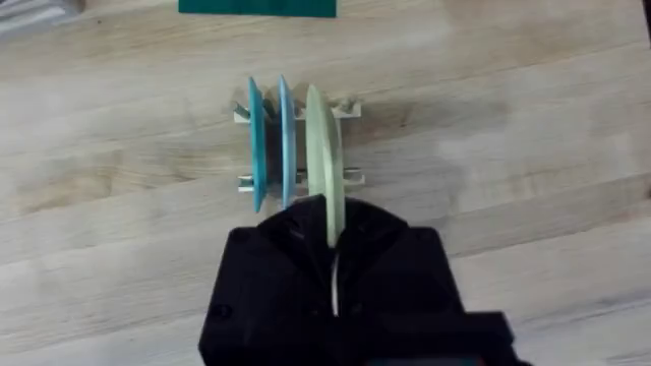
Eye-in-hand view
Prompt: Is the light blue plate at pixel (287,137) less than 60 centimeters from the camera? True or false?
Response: True

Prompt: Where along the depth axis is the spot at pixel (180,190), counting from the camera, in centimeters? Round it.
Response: That's 38 centimeters.

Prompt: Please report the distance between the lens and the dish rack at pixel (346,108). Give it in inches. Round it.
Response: About 15 inches.

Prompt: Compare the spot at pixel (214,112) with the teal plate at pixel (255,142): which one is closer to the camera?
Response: The teal plate at pixel (255,142) is closer.

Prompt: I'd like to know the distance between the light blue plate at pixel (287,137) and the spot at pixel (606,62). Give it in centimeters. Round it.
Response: Close to 36 centimeters.

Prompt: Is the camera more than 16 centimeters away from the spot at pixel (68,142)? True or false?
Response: True

